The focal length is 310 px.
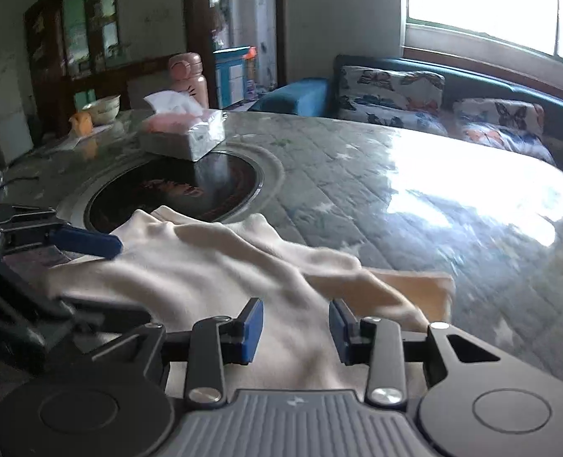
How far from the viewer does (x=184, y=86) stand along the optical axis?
534 millimetres

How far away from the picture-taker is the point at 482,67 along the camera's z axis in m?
1.540

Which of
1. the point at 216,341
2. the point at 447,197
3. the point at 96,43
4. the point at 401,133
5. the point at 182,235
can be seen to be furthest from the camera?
the point at 96,43

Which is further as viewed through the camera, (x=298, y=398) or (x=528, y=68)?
(x=528, y=68)

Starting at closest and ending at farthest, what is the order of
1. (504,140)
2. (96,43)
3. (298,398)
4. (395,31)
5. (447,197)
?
(298,398), (447,197), (504,140), (395,31), (96,43)

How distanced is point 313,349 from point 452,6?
110.09 inches

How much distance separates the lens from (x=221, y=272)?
8.24 inches

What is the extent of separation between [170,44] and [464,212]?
257.1 cm

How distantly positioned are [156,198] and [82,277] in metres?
0.182

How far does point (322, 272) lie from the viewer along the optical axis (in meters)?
0.199

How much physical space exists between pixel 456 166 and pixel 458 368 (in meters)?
0.413

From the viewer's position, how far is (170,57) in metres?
2.088

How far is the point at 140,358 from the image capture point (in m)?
0.068

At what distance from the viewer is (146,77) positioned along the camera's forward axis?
7.050ft

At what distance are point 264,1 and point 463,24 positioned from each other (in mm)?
2771

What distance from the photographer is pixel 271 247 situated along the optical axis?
0.225m

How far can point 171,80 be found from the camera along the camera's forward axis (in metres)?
0.529

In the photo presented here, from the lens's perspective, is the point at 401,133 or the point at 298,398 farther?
the point at 401,133

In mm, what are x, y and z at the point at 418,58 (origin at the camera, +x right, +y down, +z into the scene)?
(897, -1135, 1691)

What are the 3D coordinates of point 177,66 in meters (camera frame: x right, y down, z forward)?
(-0.200, -0.307, 0.509)

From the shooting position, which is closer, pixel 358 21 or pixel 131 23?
pixel 358 21

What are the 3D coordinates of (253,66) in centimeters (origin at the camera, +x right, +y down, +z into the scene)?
(-36.7, -202.5, 350.5)

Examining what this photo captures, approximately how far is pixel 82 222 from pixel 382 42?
6.321ft
